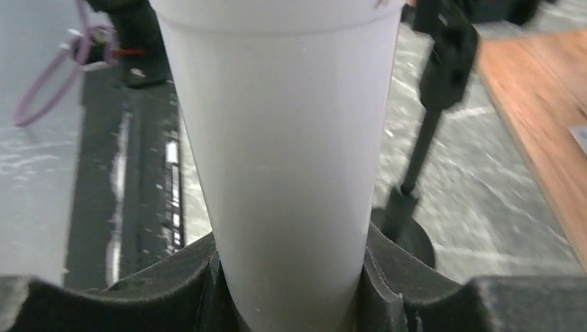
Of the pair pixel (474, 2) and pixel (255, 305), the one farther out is pixel (474, 2).
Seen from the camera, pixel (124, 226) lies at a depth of 17.0 inches.
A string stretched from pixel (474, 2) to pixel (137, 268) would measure 15.3 inches.
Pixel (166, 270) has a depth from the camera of 3.3 inches.
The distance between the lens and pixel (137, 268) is 16.0 inches.
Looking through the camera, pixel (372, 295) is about 3.1 inches away.
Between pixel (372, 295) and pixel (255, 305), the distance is 1.0 inches.
